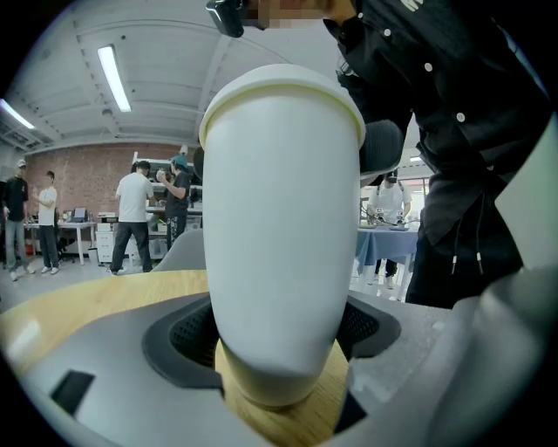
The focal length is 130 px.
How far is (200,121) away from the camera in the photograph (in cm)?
193.3

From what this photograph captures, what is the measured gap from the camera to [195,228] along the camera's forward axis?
2.233m

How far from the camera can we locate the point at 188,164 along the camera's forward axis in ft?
6.729

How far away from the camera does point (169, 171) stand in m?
1.900

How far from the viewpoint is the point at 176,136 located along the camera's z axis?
2.299 metres

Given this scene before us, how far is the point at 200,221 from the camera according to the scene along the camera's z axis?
88.69 inches
